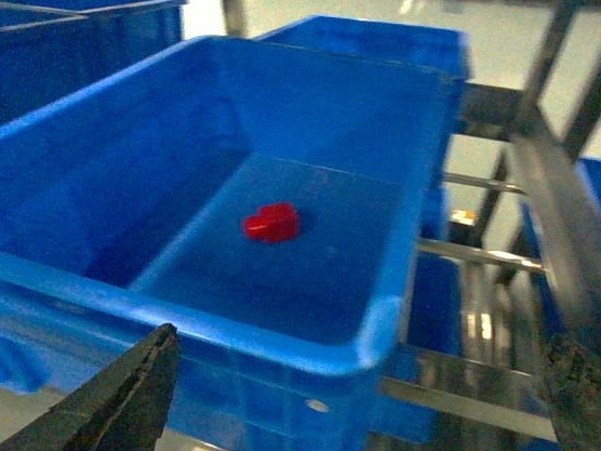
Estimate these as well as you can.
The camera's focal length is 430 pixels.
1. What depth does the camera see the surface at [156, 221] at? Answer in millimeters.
About 522 mm from the camera.
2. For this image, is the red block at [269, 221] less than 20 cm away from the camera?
no
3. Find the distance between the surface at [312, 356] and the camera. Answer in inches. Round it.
Somewhere near 7 in.
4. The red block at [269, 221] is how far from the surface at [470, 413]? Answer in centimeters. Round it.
That's roughly 28 cm.
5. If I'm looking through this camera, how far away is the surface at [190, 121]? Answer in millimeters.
The surface at [190, 121] sits about 576 mm away.
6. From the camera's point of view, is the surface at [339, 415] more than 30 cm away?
no
